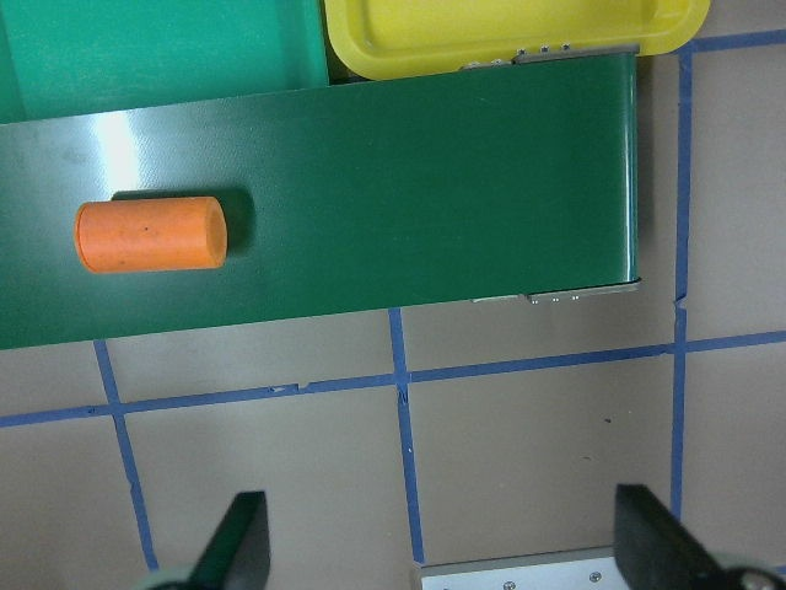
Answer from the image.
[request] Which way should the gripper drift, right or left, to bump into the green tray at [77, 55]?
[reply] Left
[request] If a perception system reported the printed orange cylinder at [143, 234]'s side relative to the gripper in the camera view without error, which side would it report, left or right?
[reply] Left
